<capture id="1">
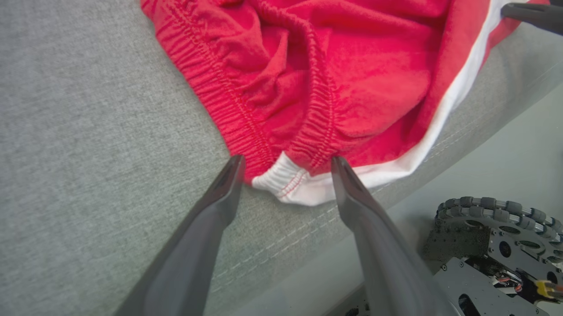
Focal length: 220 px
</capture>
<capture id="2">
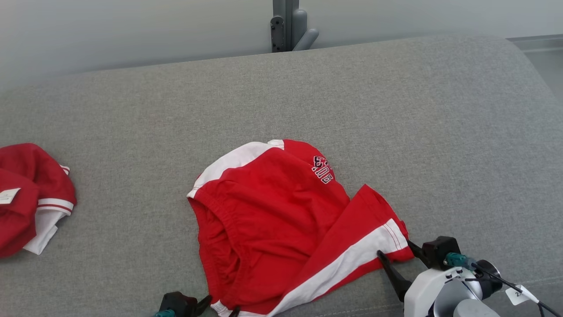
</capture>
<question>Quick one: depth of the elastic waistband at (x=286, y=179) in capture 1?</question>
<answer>10.3 cm</answer>
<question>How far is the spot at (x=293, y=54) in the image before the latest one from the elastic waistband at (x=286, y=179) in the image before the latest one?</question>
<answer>6.5 cm</answer>
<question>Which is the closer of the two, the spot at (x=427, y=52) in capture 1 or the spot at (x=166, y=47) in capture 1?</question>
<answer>the spot at (x=166, y=47) in capture 1</answer>
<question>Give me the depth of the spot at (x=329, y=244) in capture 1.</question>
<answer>14.5 cm</answer>
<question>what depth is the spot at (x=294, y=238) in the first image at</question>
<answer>12.1 cm</answer>
